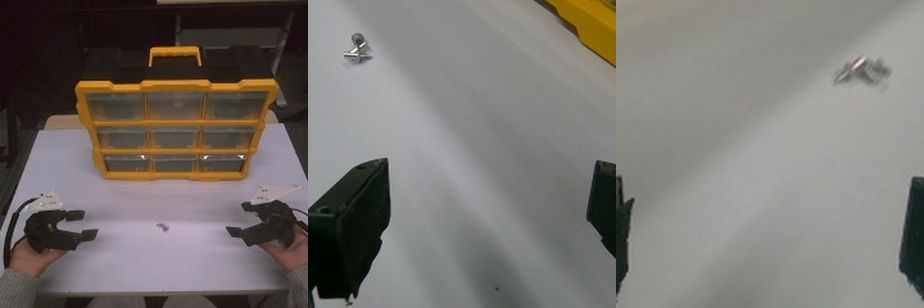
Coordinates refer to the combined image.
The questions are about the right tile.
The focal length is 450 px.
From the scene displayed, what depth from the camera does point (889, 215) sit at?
0.715 feet

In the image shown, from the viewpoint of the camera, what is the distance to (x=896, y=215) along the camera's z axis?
8.62 inches

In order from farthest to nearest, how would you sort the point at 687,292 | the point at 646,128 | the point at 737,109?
the point at 737,109, the point at 646,128, the point at 687,292

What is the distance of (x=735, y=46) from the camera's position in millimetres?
256

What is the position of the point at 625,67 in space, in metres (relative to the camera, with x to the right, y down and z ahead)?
(-0.074, -0.044, 0.226)

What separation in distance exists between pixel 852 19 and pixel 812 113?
93 mm

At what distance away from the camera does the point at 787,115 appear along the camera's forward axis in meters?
0.24

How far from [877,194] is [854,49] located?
10.3cm

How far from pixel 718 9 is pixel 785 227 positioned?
0.473 ft

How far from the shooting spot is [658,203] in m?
0.19

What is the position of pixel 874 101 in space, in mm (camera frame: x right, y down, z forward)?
(58, -29, 262)

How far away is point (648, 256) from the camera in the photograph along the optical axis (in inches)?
6.81

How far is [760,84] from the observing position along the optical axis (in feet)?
0.81

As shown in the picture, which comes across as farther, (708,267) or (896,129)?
(896,129)

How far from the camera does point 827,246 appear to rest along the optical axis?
0.20 m

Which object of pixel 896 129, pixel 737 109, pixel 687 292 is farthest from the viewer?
pixel 896 129

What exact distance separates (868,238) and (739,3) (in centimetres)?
16.2

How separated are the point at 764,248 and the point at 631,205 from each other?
58mm

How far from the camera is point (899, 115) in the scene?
0.26 meters

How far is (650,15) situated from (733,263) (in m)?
0.15

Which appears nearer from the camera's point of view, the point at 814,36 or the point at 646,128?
the point at 646,128

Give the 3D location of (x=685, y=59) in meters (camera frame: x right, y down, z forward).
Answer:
(-0.045, -0.050, 0.240)
